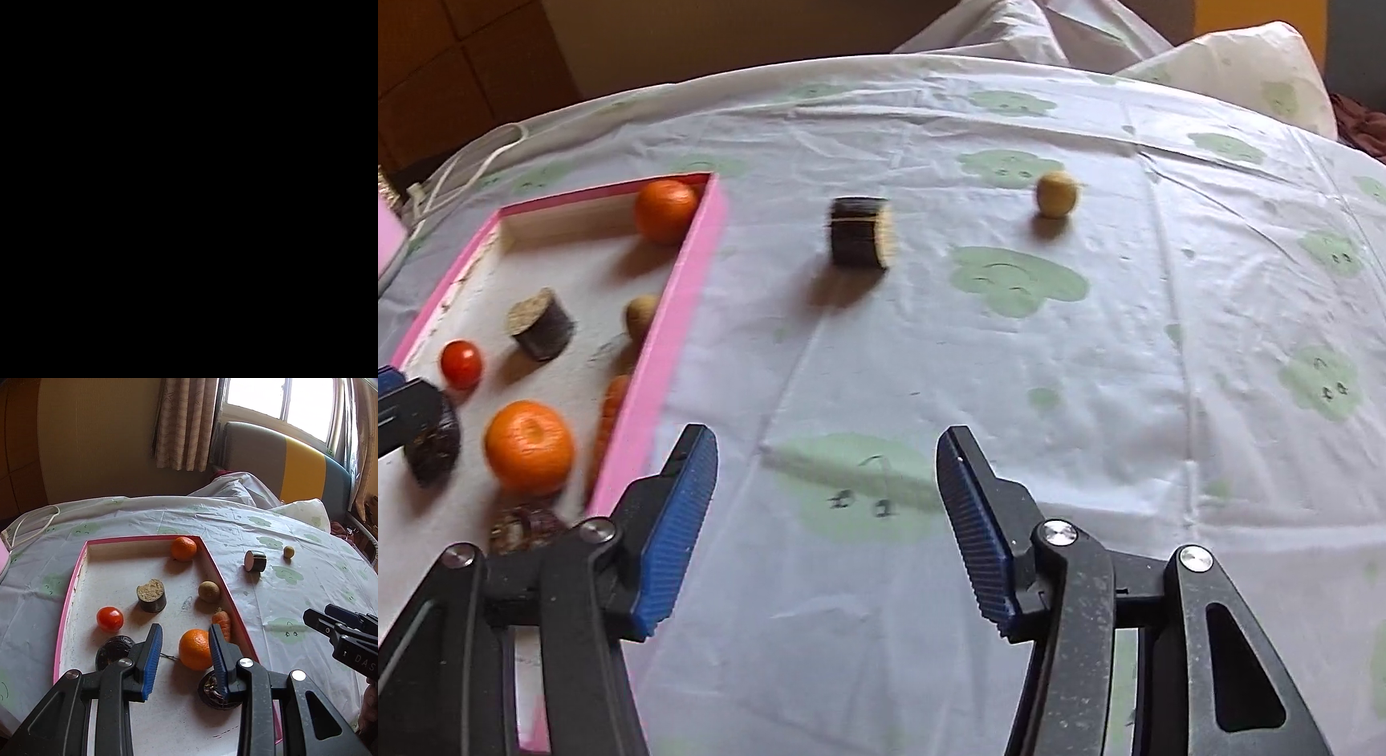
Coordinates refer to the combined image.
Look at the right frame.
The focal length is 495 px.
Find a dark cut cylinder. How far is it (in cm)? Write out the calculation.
Position in the image: (861, 231)
Edge pixels: (860, 196), (860, 270)
Apparent size = 270 - 196 = 74 px
True size ~ 3.5 cm
Depth = focal length * true size / apparent size = 495 * 3.5 / 74 = 23.4 cm
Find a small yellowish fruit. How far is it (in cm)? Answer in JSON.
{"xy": [1058, 192], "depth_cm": 23.8}
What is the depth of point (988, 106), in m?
0.342
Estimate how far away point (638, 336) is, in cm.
21.8
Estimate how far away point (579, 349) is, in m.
0.236
